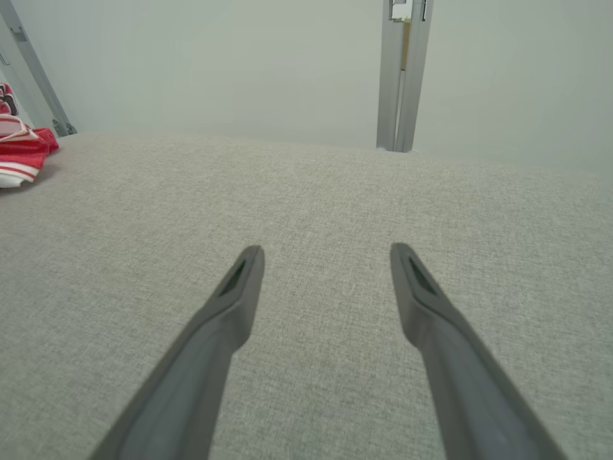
Could you tell me how far apart the spot at pixel [341, 409] and the spot at pixel [553, 415] really are?
a. 192 mm
b. 93 mm
b. 93 mm
What distance is the spot at pixel [142, 296] from the camera at?
a. 102 mm
b. 202 mm
c. 399 mm
b. 202 mm
The spot at pixel [94, 280] or the spot at pixel [553, 415]: which one is farther away from the camera?
a. the spot at pixel [94, 280]
b. the spot at pixel [553, 415]
a. the spot at pixel [94, 280]
Estimate the distance from the camera to the spot at pixel [341, 409].
a. 1411 mm
b. 305 mm
c. 142 mm
d. 656 mm
c. 142 mm
What depth does the camera see the spot at pixel [354, 261] at?
a. 426 mm
b. 209 mm
c. 1767 mm
d. 867 mm
b. 209 mm
Taking depth into account, what's the distance between the spot at pixel [354, 261] and the spot at pixel [333, 379]?
a. 171 mm
b. 800 mm
c. 370 mm
d. 79 mm
d. 79 mm
